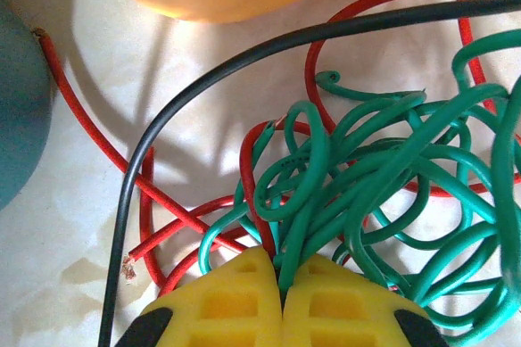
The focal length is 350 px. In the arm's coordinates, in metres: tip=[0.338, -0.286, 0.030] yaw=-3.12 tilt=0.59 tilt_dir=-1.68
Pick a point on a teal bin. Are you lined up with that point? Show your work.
Teal bin: pixel (24, 76)
Going straight down, the gripper lands at: (277, 259)
Error right in the picture ~ -0.068 m
Error up in the picture ~ 0.050 m
Picture right, in the arm's axes = (cos(yaw), sin(yaw)) = (cos(-3.12), sin(-3.12)) = (-1.000, -0.022)
Picture up, in the arm's axes = (-sin(yaw), cos(yaw)) = (0.022, -1.000)
Move = error right * picture right + error up * picture up = -0.068 * (-1.000, -0.022) + 0.050 * (0.022, -1.000) = (0.069, -0.049) m
Goal = tip + move = (0.338, -0.286) + (0.069, -0.049) = (0.407, -0.335) m
Length of the move = sqrt(0.069**2 + (-0.049)**2) = 0.085 m
Lined up (within 0.02 m)? 0.085 >= 0.02, so no
